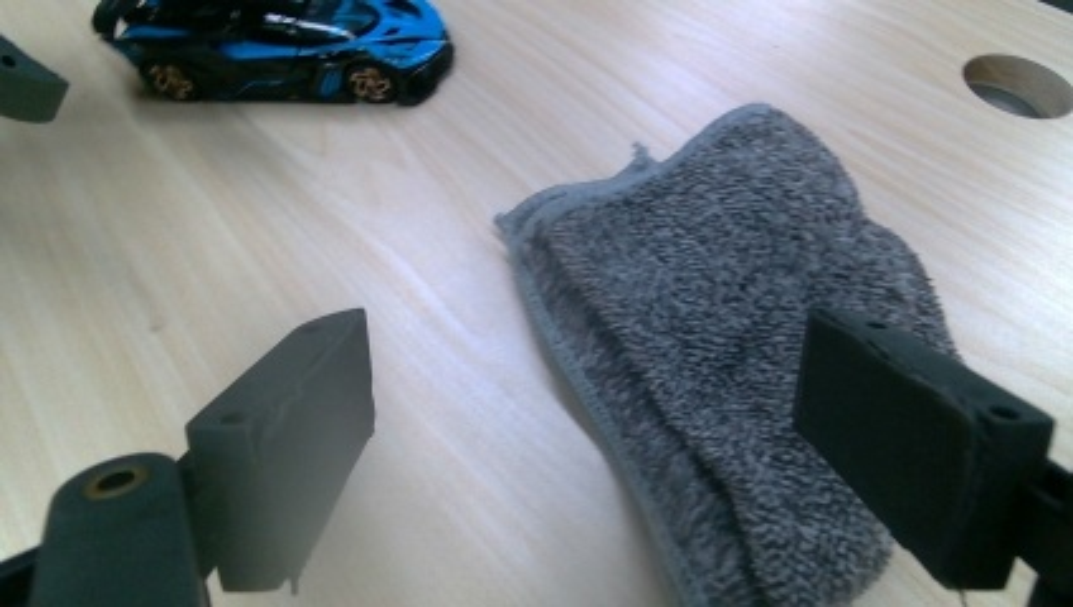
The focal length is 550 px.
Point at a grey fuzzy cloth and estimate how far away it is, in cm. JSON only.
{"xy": [679, 259], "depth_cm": 16.8}
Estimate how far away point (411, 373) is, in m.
0.18
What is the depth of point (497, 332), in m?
0.19
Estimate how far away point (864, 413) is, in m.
0.08
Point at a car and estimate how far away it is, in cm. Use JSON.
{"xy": [213, 49], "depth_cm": 23.6}
